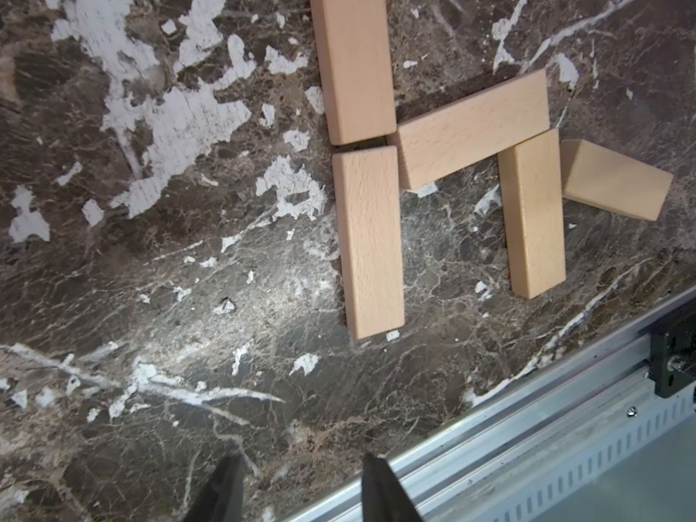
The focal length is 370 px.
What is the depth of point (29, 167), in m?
0.144
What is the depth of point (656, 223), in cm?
26.3
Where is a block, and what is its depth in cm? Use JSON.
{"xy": [444, 140], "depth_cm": 17.8}
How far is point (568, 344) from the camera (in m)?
0.267
